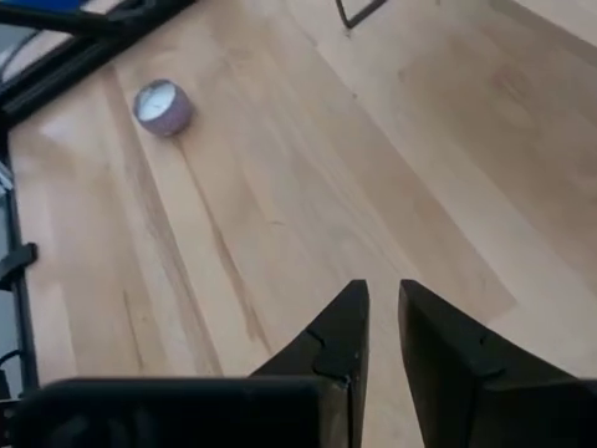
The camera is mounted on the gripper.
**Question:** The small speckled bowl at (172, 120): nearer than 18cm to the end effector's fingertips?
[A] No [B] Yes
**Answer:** A

